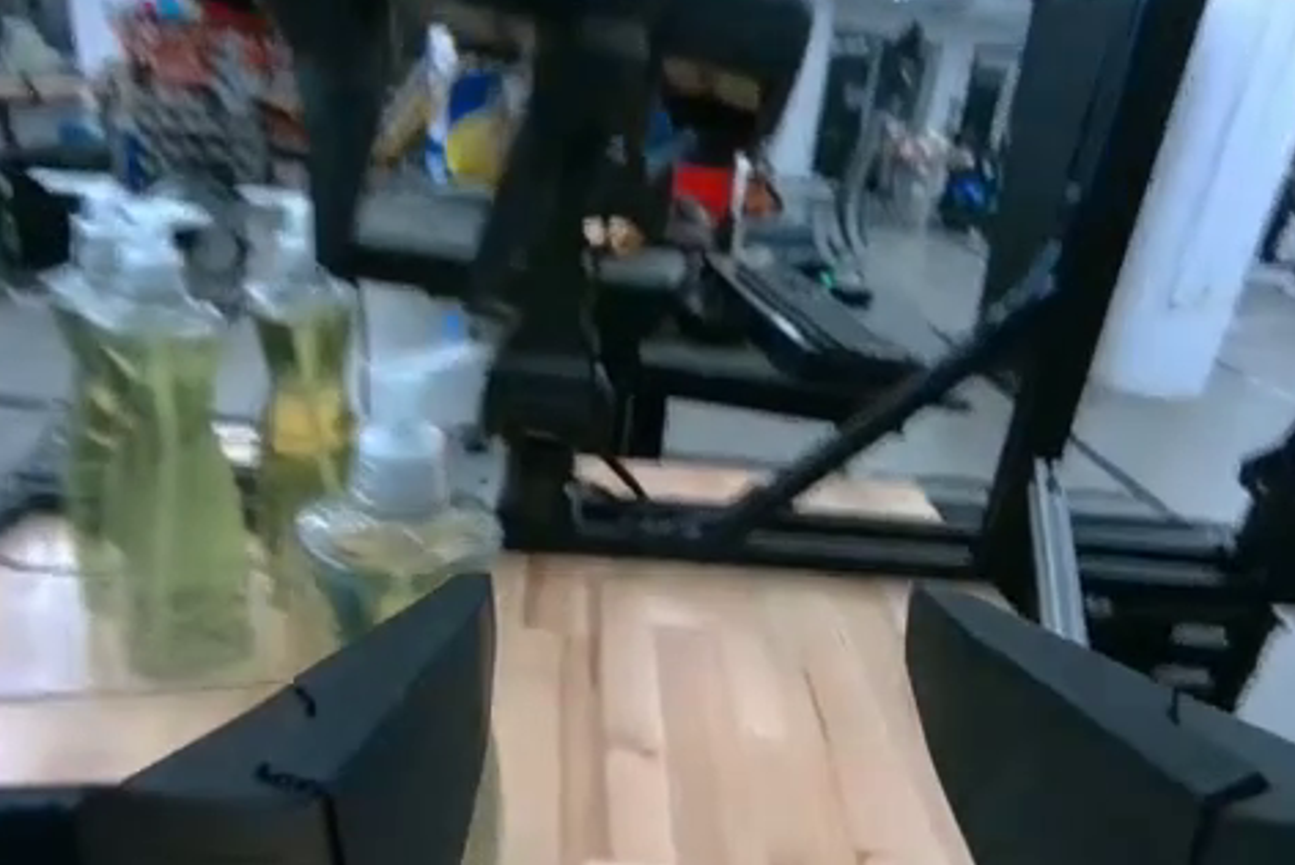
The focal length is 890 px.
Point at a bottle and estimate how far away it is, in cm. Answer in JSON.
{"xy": [174, 512], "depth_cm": 47.4}
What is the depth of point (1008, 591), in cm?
68.0
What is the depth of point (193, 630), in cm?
49.2
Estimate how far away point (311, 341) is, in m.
0.494
